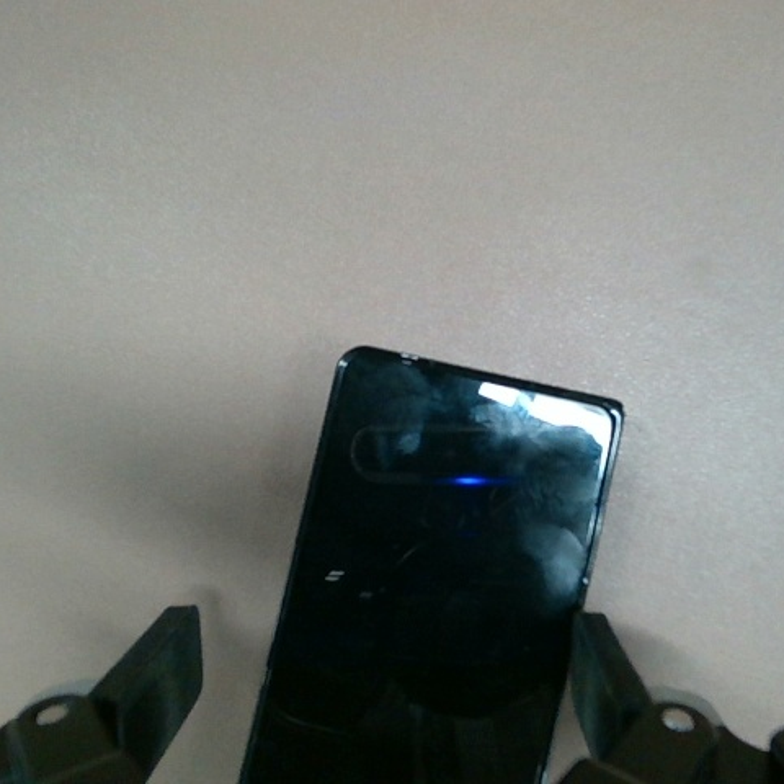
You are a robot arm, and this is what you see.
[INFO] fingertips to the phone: 27 millimetres.
